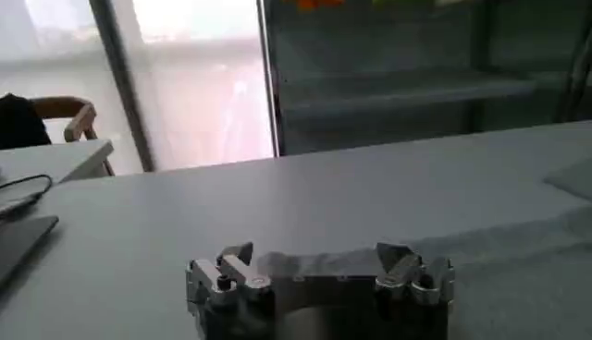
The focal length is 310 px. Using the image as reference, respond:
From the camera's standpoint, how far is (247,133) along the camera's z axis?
1610mm

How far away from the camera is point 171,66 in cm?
145.7

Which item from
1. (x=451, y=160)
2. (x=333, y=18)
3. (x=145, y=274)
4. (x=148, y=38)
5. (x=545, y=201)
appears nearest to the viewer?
(x=145, y=274)

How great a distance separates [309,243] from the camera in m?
0.29

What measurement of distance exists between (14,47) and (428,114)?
193.0 cm

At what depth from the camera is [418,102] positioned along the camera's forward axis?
1026 millimetres

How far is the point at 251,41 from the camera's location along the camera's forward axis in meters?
1.42

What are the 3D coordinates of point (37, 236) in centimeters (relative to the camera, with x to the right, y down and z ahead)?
(-26.2, 6.4, 30.5)

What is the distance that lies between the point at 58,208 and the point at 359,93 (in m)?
0.93

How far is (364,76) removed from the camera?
1.31 meters

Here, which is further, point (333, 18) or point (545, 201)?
point (333, 18)

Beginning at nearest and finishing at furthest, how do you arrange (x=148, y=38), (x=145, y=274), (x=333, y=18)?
(x=145, y=274) < (x=333, y=18) < (x=148, y=38)

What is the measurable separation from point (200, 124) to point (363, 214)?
140.9 centimetres

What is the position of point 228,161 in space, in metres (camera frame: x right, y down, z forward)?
(-0.370, -0.068, 1.659)

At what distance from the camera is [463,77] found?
1195 mm

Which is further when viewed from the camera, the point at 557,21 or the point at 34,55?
the point at 34,55

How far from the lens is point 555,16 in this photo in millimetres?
992

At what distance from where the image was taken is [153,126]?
1570 mm

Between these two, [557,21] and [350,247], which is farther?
[557,21]

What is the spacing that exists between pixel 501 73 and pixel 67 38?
1.91m

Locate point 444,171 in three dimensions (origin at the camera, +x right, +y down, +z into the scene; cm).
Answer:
(19.2, -0.3, 39.6)

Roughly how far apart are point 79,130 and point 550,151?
1.31m

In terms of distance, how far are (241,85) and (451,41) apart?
98.0 cm
